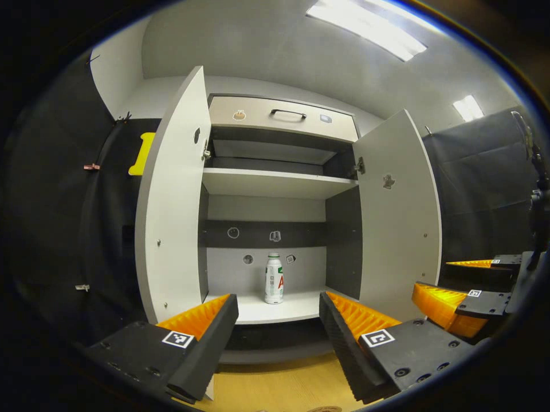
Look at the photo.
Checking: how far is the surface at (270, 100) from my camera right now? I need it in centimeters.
The surface at (270, 100) has a depth from the camera of 54.3 centimetres.
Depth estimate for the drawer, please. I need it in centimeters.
The camera sees the drawer at a depth of 53.4 centimetres.
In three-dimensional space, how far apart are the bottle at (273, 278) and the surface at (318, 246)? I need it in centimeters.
The Euclidean distance from the bottle at (273, 278) to the surface at (318, 246) measures 29.9 centimetres.
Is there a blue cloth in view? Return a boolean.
false
